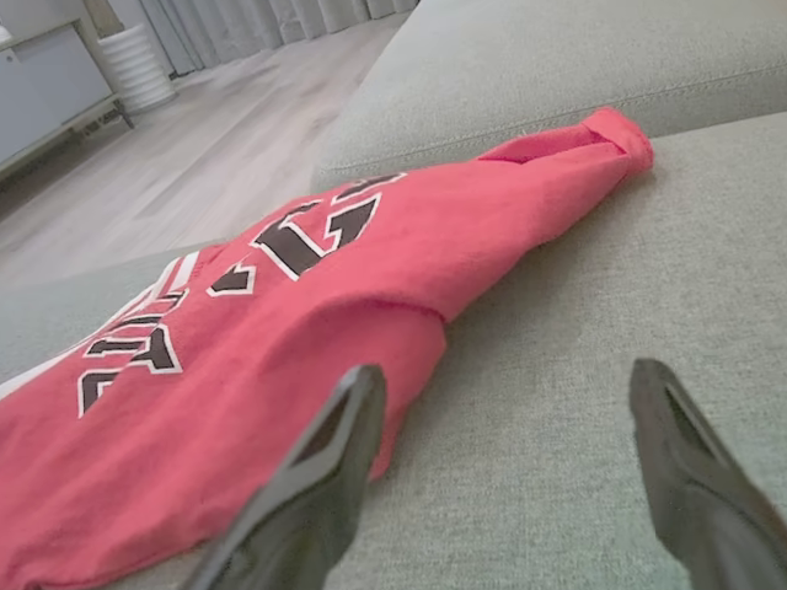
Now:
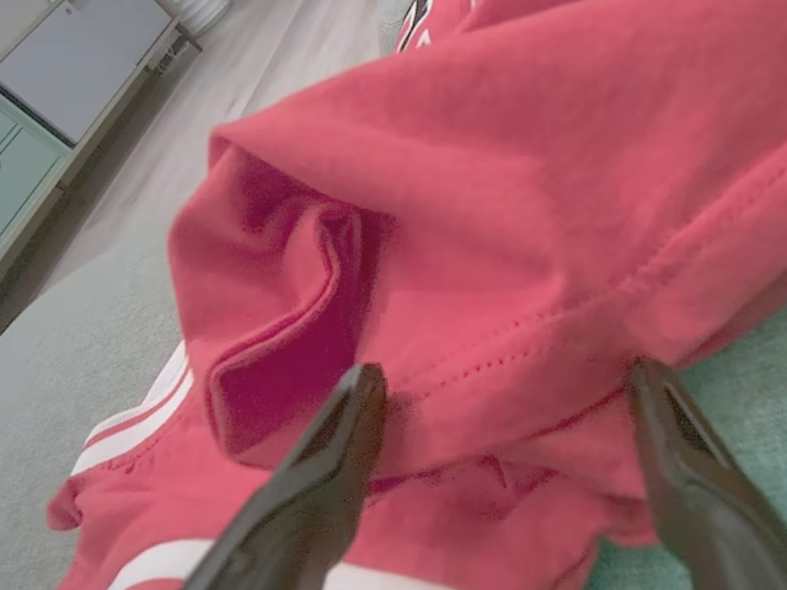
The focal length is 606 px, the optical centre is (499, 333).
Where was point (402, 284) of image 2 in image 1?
[293, 353]
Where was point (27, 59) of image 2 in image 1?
out of view
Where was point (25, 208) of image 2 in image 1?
out of view
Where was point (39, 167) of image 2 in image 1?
out of view
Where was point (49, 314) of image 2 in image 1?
out of view
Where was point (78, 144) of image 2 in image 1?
out of view
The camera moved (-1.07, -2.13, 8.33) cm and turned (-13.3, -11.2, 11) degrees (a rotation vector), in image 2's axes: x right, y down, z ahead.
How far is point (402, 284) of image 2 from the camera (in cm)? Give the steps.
Same point in image 1: (293, 353)
Lens distortion: small
Corrected for the turn = (293, 353) rotated by (13.3, 11.2, -11) degrees = (410, 240)
Disparity in y = 240 - 284 = -44 px
Pixels from centre = 240 - 333 = -93 px
Depth = (focal length * move down - pixels from centre * move ahead) / disparity = (606 * (-2.13) - (-93) * 8.33) / (-44) = (-1290.78 - (-774.69)) / (-44) = -516.09 / (-44) = 11.7 cm
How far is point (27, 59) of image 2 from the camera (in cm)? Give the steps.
Same point in image 1: out of view, so can't triangulate
Depth ~ 204.4 cm
